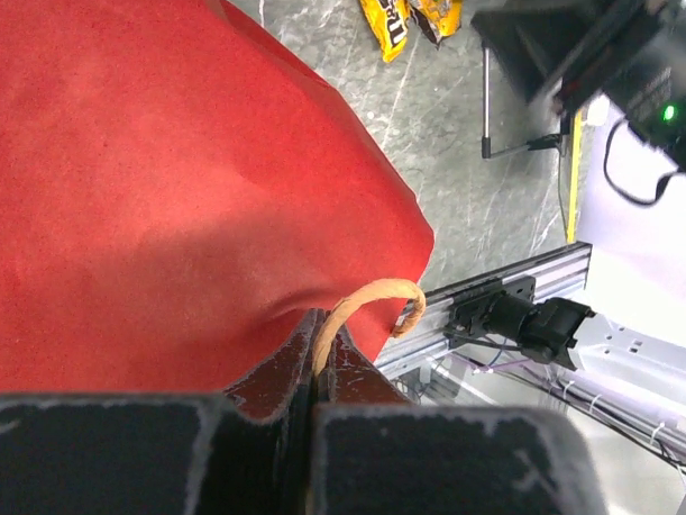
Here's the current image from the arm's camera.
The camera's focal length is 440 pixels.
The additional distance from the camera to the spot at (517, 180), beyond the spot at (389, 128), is 16.0 cm.
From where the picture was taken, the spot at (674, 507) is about 75.6 cm away.
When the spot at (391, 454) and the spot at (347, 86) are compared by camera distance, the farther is the spot at (347, 86).
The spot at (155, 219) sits 16.3 cm from the camera.
